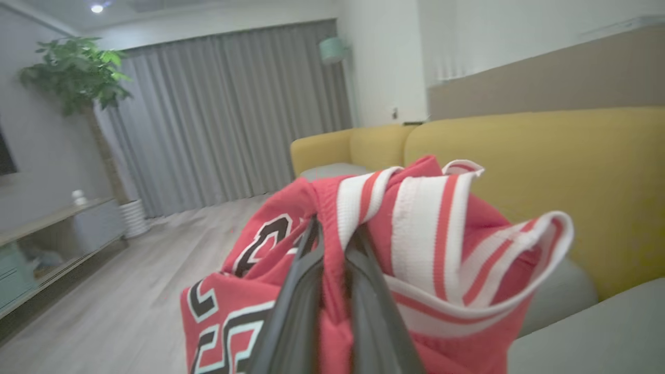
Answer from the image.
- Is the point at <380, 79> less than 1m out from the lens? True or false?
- false
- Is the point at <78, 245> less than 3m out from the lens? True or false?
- true
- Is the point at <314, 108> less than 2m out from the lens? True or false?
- false
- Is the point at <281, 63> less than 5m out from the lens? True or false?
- true
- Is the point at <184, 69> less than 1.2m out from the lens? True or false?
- false
